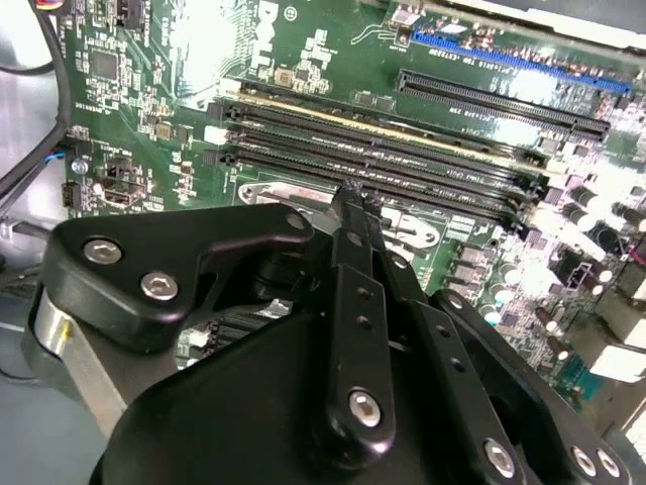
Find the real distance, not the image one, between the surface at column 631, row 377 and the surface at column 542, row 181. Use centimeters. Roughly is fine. 11 centimeters
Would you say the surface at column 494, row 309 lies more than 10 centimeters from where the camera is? yes
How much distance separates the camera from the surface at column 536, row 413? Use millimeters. 86 millimeters
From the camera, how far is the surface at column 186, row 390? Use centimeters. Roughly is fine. 6 centimeters
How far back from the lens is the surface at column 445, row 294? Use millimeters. 120 millimeters
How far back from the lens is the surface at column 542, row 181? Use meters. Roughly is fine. 0.17 meters
